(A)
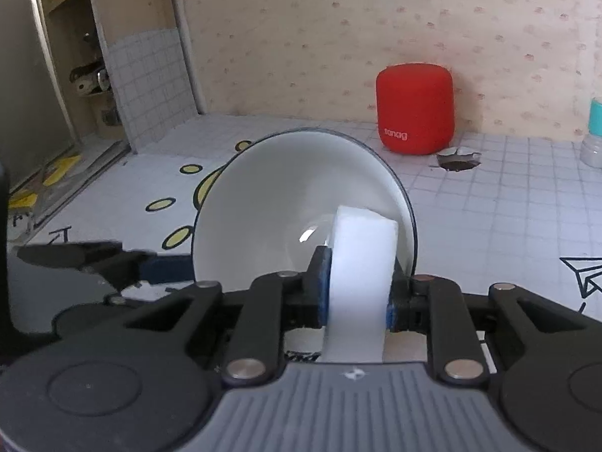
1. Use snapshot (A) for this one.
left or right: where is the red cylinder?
right
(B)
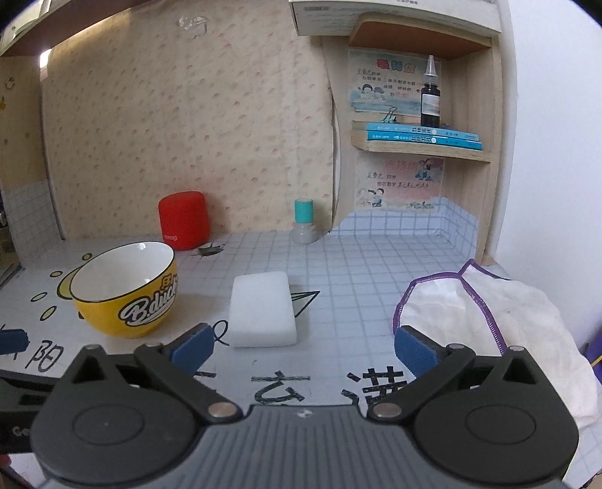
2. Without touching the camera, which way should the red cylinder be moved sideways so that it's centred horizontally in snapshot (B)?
right
